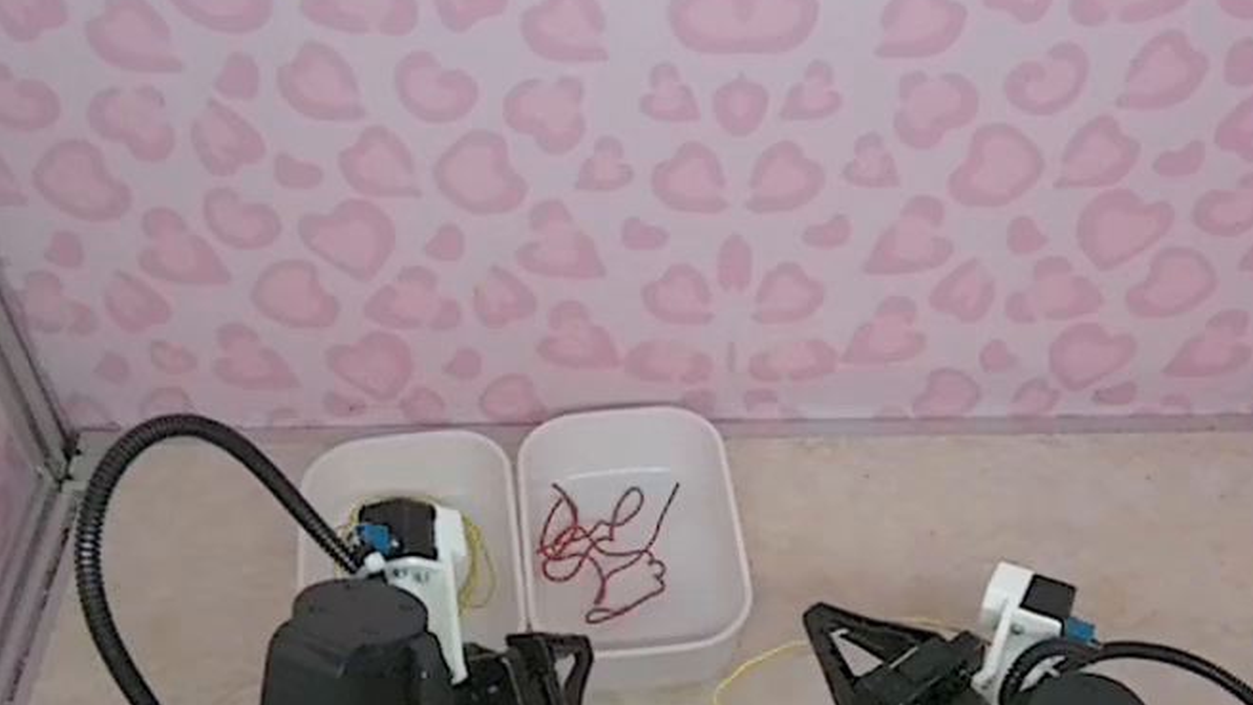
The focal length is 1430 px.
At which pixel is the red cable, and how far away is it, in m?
(568, 541), 1.144 m
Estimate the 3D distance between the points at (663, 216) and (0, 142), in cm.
49.1
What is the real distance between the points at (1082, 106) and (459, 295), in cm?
49.8
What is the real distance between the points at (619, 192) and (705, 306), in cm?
13.2
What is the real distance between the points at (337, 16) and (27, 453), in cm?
50.4
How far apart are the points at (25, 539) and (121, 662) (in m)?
0.73
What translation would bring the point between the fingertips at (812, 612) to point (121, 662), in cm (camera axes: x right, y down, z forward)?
-30.5, 1.0, -24.2
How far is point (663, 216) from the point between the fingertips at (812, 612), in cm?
42.2
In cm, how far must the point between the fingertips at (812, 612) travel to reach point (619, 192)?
42.6
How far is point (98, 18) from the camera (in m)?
0.97
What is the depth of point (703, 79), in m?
1.02
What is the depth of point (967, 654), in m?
0.73
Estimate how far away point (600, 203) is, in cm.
109.1
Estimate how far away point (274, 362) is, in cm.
121.4
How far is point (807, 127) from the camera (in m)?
1.05
